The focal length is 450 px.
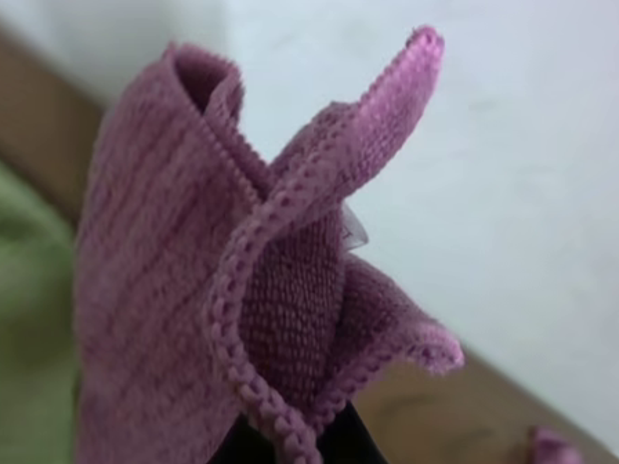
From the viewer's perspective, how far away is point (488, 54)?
0.787 ft

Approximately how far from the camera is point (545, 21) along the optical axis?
0.223 metres

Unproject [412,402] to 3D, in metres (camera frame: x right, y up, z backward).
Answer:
(0.090, -0.149, -0.394)

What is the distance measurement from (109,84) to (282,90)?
99mm

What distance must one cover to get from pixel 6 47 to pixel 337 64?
17.1 cm

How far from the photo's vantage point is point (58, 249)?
0.209 metres

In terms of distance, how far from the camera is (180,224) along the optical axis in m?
0.109

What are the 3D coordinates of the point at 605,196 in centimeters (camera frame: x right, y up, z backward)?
(20.5, 2.4, -31.5)

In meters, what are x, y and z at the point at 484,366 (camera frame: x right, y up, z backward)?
(0.195, -0.151, -0.506)

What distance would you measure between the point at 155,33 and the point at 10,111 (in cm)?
8.5

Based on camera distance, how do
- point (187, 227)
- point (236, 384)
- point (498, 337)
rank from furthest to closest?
point (498, 337) → point (187, 227) → point (236, 384)

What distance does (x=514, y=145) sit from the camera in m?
0.287

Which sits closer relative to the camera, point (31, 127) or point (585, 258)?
point (31, 127)

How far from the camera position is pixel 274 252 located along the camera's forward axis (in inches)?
3.35

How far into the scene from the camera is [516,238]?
0.360 metres

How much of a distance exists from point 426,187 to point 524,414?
390mm

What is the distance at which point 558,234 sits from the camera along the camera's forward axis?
0.350 metres

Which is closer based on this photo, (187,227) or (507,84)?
(187,227)

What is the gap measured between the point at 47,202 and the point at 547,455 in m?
0.589

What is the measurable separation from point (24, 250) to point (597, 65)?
301mm

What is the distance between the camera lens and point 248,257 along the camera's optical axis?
0.252ft

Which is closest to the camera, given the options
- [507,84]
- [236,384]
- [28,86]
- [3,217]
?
[236,384]

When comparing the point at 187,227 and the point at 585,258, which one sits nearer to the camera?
the point at 187,227
